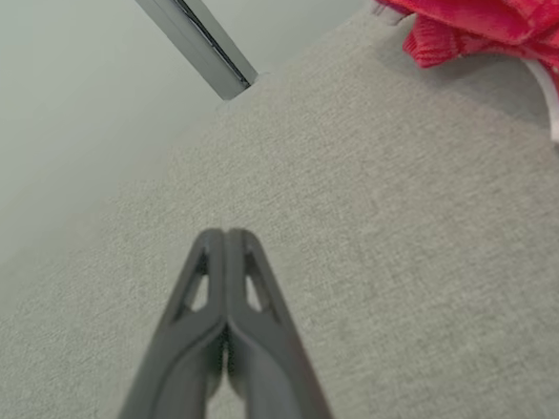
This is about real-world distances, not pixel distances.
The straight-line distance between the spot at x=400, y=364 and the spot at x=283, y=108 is 0.218m.
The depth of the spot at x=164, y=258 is 0.306m.
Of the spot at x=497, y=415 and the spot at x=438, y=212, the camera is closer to the spot at x=497, y=415.
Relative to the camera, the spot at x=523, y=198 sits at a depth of 0.198m.
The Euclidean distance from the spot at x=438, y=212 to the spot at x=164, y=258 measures 0.164m.
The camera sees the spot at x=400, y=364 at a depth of 0.183m.
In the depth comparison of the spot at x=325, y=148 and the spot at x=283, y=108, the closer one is the spot at x=325, y=148.
